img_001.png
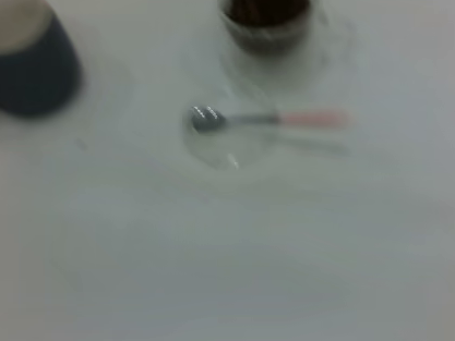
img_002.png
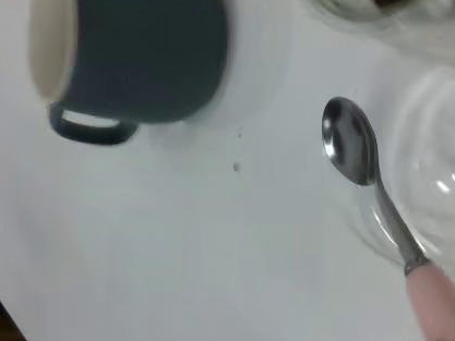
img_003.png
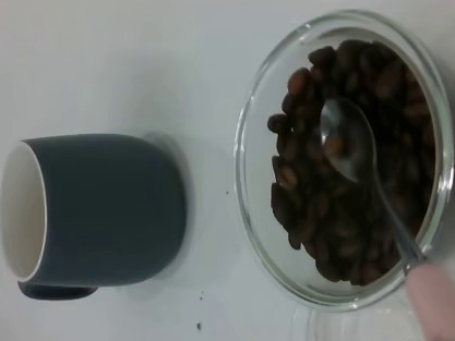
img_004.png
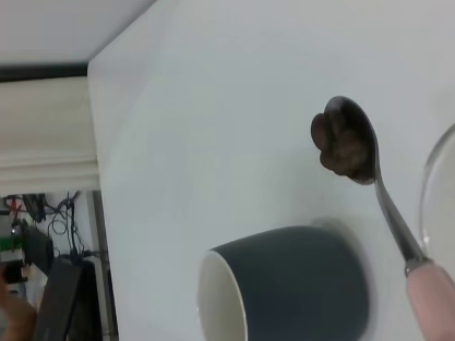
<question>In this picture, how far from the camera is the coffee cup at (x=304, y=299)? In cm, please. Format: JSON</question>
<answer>{"estimate_cm": 39.1}</answer>
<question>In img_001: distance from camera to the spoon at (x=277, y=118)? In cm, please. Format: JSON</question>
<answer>{"estimate_cm": 59.2}</answer>
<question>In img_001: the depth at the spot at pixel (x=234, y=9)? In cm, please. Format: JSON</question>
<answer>{"estimate_cm": 59.2}</answer>
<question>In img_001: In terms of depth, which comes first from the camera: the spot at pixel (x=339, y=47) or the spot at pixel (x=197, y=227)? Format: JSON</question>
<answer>{"estimate": "spot at pixel (x=197, y=227)"}</answer>
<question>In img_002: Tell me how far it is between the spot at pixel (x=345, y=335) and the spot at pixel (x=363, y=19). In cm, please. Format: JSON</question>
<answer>{"estimate_cm": 16.4}</answer>
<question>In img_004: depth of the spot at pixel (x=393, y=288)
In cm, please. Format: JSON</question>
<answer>{"estimate_cm": 39.5}</answer>
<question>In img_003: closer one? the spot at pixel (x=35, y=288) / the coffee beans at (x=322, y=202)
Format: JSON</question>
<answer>{"estimate": "coffee beans at (x=322, y=202)"}</answer>
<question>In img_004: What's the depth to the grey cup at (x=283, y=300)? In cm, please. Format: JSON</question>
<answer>{"estimate_cm": 38.5}</answer>
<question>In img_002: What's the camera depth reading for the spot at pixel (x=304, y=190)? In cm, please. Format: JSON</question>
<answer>{"estimate_cm": 31.9}</answer>
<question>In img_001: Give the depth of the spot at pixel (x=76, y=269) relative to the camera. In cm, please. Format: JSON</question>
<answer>{"estimate_cm": 52.9}</answer>
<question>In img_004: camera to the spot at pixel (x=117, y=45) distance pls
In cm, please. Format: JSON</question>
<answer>{"estimate_cm": 84.0}</answer>
